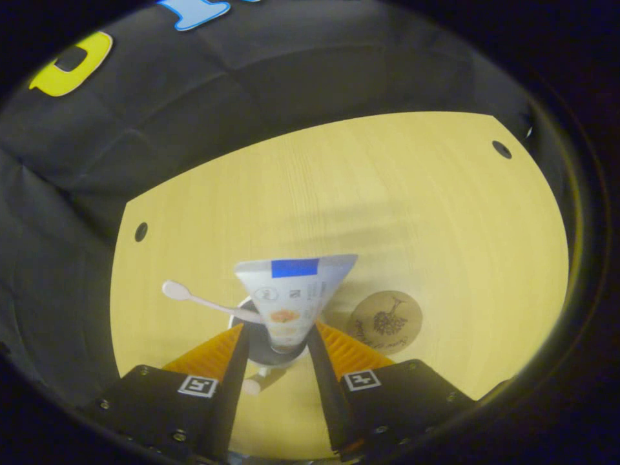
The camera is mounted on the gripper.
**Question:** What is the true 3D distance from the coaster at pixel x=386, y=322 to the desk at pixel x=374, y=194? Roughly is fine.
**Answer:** Somewhere around 207 millimetres.

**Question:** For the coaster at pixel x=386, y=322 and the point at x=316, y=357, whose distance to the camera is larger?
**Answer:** I'd go with the coaster at pixel x=386, y=322.

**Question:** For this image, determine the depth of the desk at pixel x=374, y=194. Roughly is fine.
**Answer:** It's 307 millimetres away.

